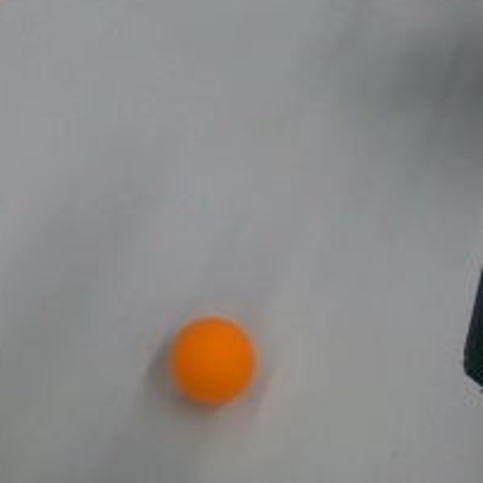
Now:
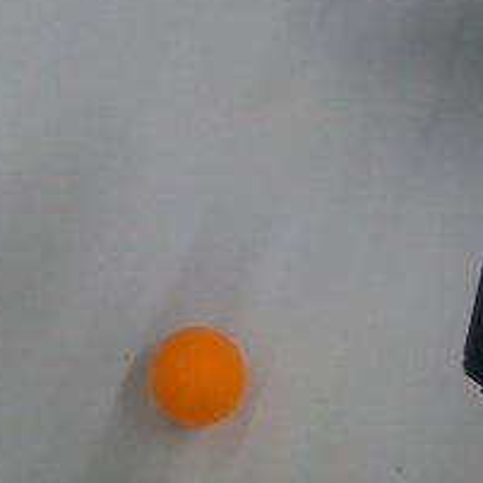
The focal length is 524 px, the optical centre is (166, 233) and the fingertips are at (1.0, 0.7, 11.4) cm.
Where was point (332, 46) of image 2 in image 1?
[339, 84]
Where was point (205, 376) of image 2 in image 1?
[218, 361]
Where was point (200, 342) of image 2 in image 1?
[213, 331]
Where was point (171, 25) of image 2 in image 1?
[197, 66]
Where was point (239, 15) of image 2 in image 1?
[256, 58]
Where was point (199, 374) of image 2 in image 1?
[212, 359]
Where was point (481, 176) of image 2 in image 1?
[476, 193]
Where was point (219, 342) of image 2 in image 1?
[231, 331]
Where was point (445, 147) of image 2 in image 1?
[442, 169]
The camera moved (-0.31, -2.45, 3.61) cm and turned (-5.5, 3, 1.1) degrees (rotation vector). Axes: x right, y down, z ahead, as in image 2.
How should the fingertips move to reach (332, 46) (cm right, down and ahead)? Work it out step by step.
In image 1: (339, 84)
Lens distortion: small
Without the rotation = (339, 84) rotated by (5.5, -3, -1.1) degrees = (311, 28)
Disparity in x = 311 - 332 = -21 px
Pixels from centre = 311 - 166 = 145 px
Depth = (focal length * move right - pixels from centre * move ahead) / disparity = (524 * (-0.31) - 145 * 3.61) / (-21) = (-162.44 - 523.45) / (-21) = -685.89 / (-21) = 32.7 cm
Right of the camera = (x - centre x) * depth / focal length = (332 - 166) * 32.7 / 524 = 10.4 cm
Down from the camera = (y - centre y) * depth / focal length = (46 - 233) * 32.7 / 524 = -11.7 cm
From the fingertips = (right, down, depth) - fingertips = (10.4, -11.7, 32.7) - (1.0, 0.7, 11.4) = (9.4, -12.4, 21.3) cm
Would closing now pinch that exact spot? no
